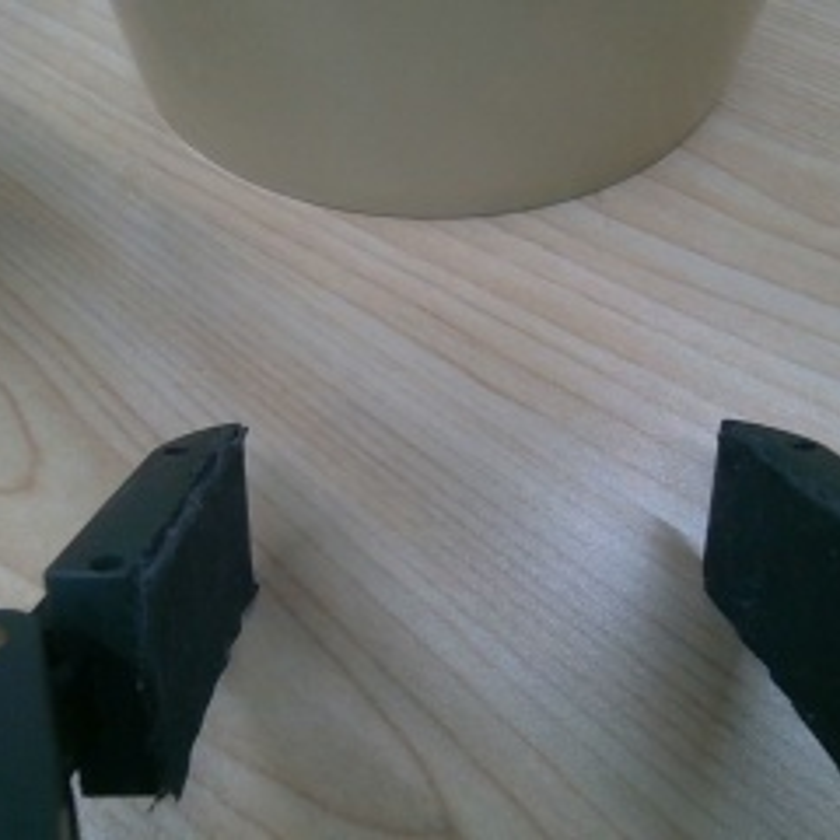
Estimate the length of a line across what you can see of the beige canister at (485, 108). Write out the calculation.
Real span: about 10.6 cm
Opposite edges: (159, 108), (708, 108)
Span in pixels = 708 - 159 = 549 px
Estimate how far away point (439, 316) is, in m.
0.129
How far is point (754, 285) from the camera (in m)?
0.132
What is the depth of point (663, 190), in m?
0.144
